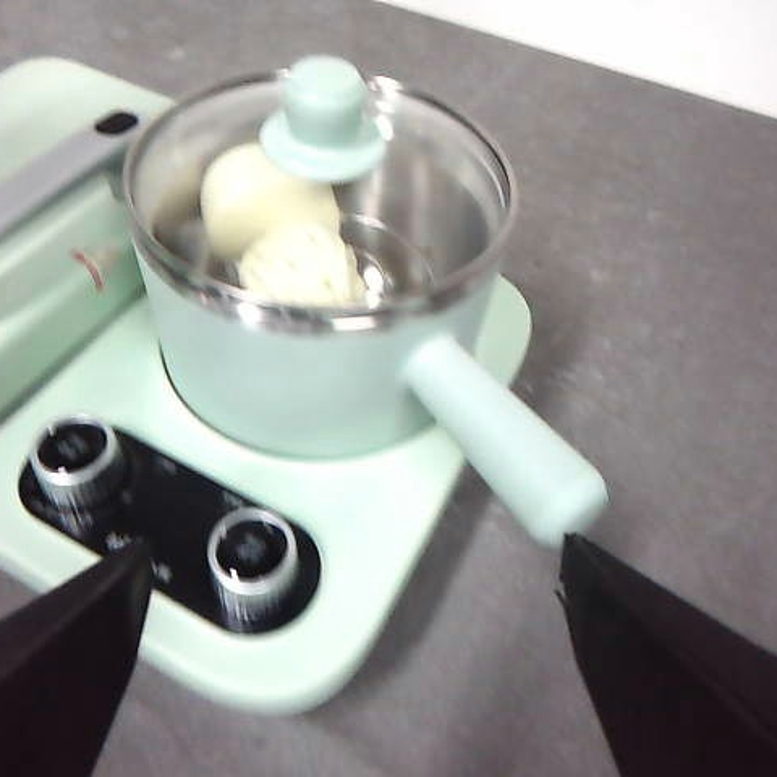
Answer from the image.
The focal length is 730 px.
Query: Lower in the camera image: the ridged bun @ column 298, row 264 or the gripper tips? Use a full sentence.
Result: In the camera image, the gripper tips appear lower than the ridged bun @ column 298, row 264.
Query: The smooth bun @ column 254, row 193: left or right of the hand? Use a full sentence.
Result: In this image, the smooth bun @ column 254, row 193 sits on the gripper's left.
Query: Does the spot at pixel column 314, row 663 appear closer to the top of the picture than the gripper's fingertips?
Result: No.
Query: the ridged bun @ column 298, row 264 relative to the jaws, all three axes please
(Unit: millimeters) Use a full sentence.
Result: From the current fingertip position, the ridged bun @ column 298, row 264 is reached by moving 24 millimetres left, 11 millimetres up and 191 millimetres forward.
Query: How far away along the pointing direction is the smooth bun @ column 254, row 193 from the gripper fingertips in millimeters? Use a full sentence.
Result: The approach depth from the fingertips to the smooth bun @ column 254, row 193 is about 227 millimetres.
